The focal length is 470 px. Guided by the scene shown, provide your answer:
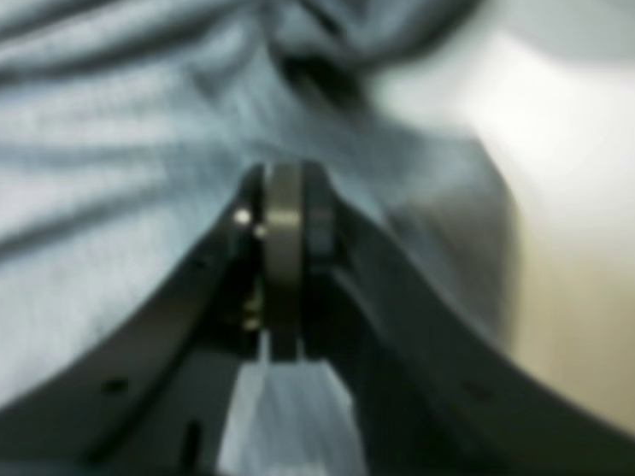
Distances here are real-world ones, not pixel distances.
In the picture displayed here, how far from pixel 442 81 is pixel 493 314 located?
0.277ft

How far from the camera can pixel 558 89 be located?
16.1cm

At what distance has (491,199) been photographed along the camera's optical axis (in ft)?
0.524

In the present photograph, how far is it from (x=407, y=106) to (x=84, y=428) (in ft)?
0.494

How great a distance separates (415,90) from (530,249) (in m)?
0.068

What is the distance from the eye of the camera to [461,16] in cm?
17.4

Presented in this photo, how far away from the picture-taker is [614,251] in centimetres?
14.9

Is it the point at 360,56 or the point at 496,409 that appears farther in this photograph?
the point at 360,56

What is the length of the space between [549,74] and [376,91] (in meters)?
0.059

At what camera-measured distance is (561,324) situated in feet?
0.490

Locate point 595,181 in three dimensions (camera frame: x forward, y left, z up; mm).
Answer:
(154, -88, 18)

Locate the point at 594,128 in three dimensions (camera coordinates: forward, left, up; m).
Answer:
(0.156, -0.090, 0.036)

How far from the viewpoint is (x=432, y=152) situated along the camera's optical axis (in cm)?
16.6

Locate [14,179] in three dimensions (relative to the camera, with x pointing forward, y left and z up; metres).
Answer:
(0.202, 0.136, 0.026)

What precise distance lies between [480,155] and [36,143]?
188 mm

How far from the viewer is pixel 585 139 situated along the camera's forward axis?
15.6 cm

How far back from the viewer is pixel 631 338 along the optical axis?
0.144m

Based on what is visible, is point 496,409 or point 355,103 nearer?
point 496,409

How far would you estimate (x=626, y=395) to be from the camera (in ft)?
0.465

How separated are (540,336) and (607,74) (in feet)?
0.293

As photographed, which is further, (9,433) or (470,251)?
(470,251)
